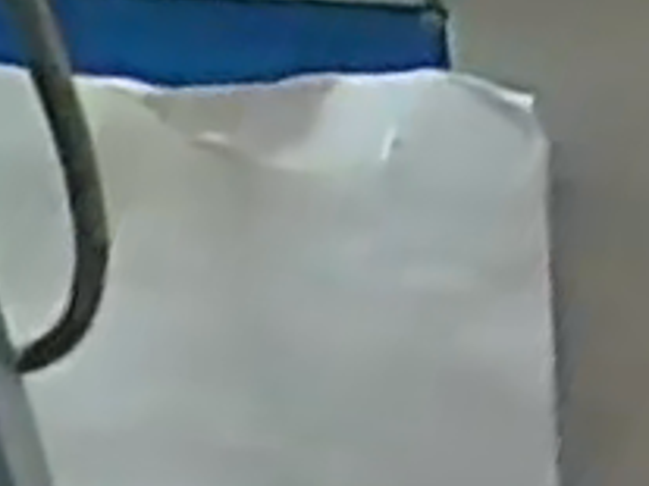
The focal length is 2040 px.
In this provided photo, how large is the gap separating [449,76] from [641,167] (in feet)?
0.30

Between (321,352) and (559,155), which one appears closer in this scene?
(559,155)

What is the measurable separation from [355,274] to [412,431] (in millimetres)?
84

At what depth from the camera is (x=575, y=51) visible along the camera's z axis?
28.38 inches

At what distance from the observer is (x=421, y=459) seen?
2.807 feet

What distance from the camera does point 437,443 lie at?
0.85 metres

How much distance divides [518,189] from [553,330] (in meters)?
0.08

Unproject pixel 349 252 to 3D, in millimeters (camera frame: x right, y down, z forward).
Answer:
(10, 4, 795)

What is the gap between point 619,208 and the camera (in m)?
0.78

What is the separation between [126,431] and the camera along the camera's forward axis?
865 millimetres

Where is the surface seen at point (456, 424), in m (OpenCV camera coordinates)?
(0.055, 0.075, 0.844)

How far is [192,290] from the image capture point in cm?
81.6

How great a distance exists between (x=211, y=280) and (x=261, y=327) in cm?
3.0

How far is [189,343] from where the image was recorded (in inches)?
32.82

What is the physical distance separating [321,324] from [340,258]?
0.04 meters

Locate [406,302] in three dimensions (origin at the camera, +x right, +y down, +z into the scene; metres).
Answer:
(0.032, 0.024, 0.806)

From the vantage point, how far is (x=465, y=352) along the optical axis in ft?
2.70

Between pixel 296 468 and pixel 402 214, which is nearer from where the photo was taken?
pixel 402 214

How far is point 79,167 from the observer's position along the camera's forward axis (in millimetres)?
636

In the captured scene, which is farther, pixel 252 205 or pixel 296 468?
pixel 296 468

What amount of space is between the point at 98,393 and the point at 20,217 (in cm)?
11.7
